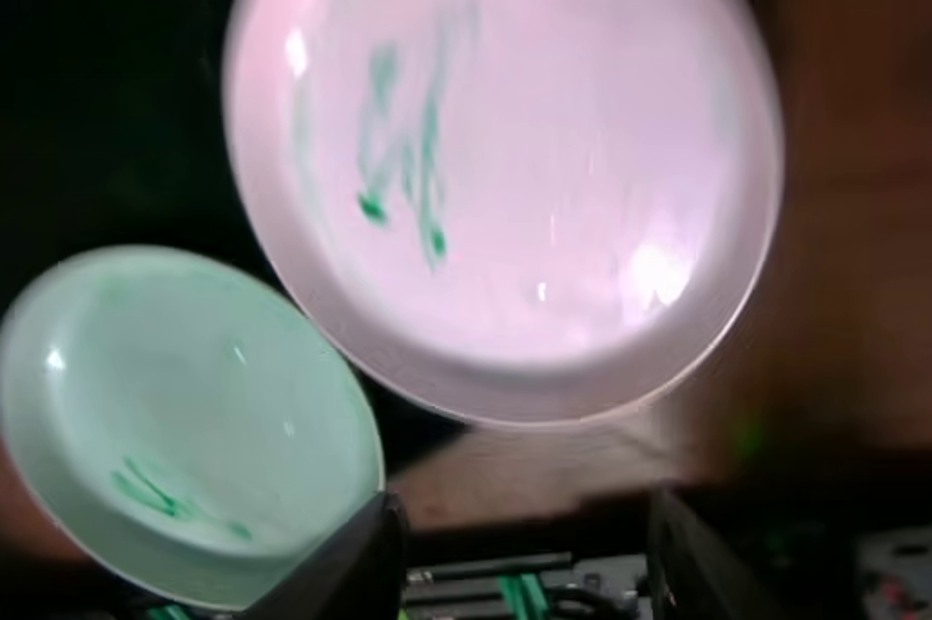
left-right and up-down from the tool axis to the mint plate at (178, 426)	Left by 16.9 cm, down by 9.5 cm
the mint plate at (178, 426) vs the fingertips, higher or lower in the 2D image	Higher
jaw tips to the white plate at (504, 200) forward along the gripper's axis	14.9 cm
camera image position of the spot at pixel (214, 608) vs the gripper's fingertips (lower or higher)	Lower
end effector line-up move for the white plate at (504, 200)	Left by 0.5 cm, up by 2.2 cm
